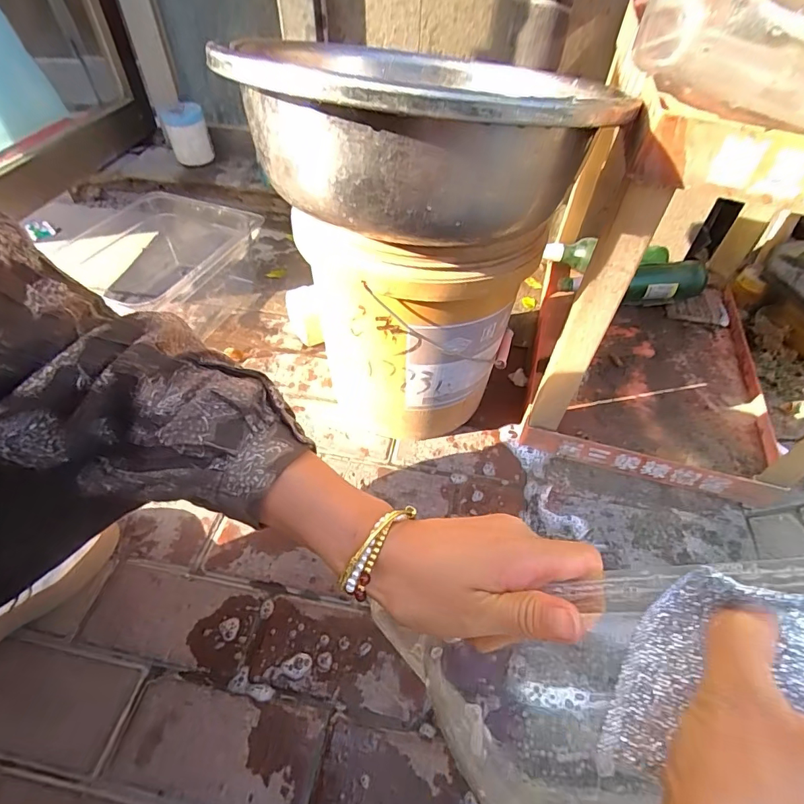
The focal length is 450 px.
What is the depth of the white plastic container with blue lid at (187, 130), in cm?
102.8
